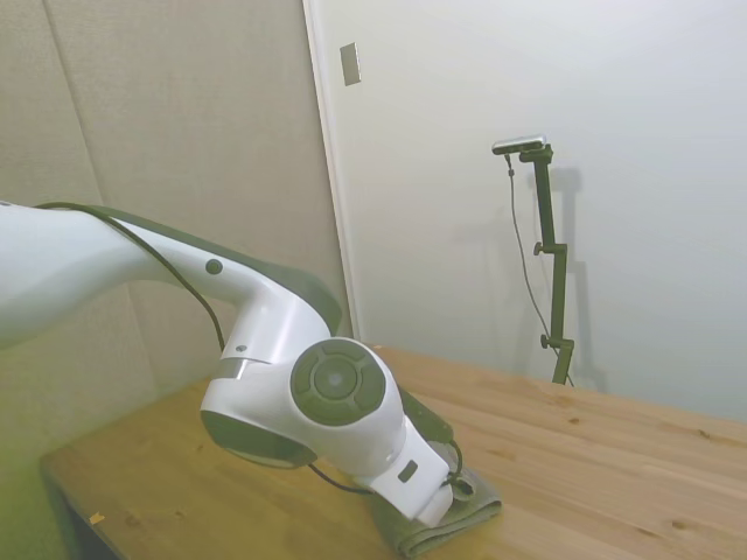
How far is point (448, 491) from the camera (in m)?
0.47
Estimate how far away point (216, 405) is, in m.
0.38
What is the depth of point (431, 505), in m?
0.45
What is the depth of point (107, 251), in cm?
34.5
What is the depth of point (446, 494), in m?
0.46
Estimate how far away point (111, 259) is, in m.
0.35
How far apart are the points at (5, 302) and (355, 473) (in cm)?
30.5
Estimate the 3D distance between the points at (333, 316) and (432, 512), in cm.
21.9
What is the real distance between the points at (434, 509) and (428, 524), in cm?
2.0
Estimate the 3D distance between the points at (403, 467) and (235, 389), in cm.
18.0
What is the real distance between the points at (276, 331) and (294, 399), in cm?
8.7
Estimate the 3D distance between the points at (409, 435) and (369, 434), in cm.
11.6
